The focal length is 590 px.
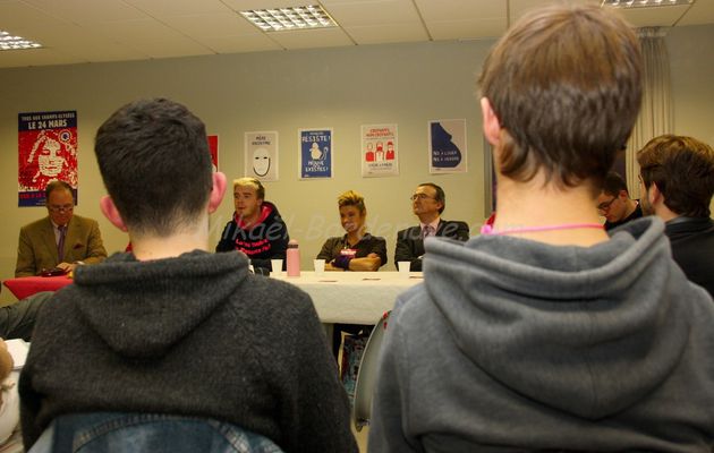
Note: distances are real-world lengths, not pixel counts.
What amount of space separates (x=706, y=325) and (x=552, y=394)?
23cm

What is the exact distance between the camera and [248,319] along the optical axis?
87cm

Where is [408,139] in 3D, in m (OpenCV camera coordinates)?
(0.52, -0.87, 5.94)

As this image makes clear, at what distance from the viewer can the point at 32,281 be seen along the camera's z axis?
12.6 ft

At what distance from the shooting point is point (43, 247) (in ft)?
16.3

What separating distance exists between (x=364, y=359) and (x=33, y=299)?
133 cm

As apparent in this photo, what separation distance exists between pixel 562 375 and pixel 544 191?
0.74 feet

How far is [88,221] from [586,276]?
17.0ft

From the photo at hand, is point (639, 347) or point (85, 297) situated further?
point (85, 297)

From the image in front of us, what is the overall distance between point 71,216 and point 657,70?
17.5 feet

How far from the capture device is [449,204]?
19.0 ft

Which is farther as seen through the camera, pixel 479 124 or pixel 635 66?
pixel 479 124

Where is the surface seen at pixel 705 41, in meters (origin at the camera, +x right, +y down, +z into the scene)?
(3.16, -1.68, 5.39)

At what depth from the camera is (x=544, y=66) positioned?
0.69 metres

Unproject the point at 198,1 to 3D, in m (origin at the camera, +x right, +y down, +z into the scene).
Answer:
(-1.25, -1.78, 4.70)

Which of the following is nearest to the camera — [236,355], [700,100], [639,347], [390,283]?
[639,347]

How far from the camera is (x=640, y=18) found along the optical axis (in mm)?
5156

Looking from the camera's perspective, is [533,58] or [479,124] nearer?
[533,58]

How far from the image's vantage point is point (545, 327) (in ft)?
2.07

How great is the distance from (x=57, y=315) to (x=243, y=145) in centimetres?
553

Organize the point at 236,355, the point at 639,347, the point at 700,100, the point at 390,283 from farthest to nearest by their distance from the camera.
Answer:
the point at 700,100, the point at 390,283, the point at 236,355, the point at 639,347

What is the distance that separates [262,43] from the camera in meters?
5.89

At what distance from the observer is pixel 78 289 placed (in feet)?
2.94
